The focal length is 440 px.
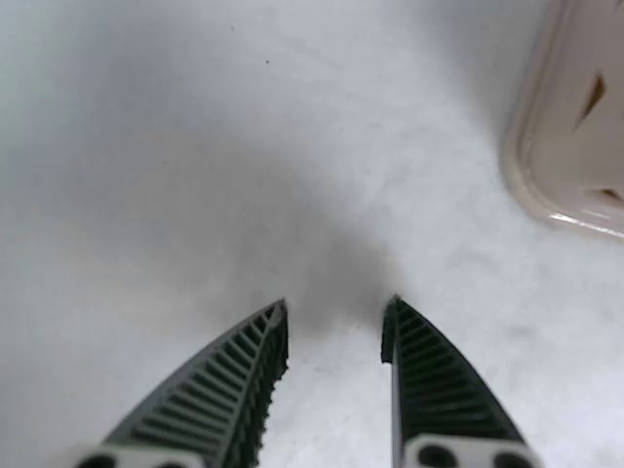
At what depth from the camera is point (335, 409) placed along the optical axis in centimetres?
14.1

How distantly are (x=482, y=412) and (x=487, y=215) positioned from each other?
6.4 cm

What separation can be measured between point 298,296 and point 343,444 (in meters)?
0.051

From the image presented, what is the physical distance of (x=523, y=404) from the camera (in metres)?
0.138

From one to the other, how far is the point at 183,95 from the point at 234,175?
0.027 metres

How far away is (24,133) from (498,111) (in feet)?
0.447

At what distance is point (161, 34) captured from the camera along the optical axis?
12.4 cm

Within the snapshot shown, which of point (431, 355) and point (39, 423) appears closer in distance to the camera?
point (431, 355)

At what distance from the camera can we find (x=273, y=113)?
0.127 metres

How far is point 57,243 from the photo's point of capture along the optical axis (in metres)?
0.134

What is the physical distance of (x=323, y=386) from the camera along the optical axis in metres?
0.140

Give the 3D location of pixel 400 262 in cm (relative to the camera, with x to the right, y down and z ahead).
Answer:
(2.9, 1.0, 13.3)

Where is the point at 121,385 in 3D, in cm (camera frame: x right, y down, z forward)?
(-5.7, 5.0, 14.2)

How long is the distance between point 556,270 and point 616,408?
4.9 cm

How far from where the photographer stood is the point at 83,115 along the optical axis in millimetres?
128

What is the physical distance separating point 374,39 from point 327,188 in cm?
4.3

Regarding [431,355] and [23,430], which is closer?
[431,355]

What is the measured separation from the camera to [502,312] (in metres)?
0.134

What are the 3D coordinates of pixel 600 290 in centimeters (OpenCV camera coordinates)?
(8.9, 1.8, 13.3)

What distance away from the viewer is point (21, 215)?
13.3cm
